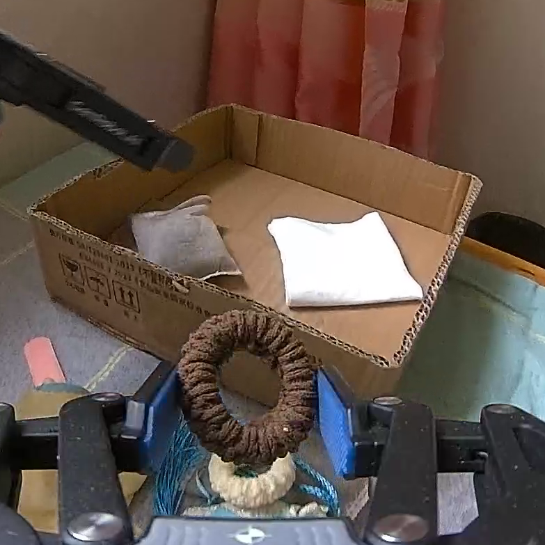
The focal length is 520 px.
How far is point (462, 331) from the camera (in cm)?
36.3
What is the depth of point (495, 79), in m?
0.954
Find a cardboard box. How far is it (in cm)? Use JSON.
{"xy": [261, 167], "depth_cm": 51.1}
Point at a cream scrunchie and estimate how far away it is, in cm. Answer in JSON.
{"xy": [257, 491], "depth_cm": 22.1}
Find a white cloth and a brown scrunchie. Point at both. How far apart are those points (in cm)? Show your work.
White cloth: at (335, 264), depth: about 37.9 cm
Brown scrunchie: at (269, 437), depth: about 13.4 cm
Difference in the image plane: about 7.2 cm
Depth difference = 37.9 - 13.4 = 24.5 cm
Total distance = sqrt(difference in the image plane^2 + depth difference^2) = sqrt(7.2^2 + 24.5^2) = 25.5 cm
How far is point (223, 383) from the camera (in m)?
0.311
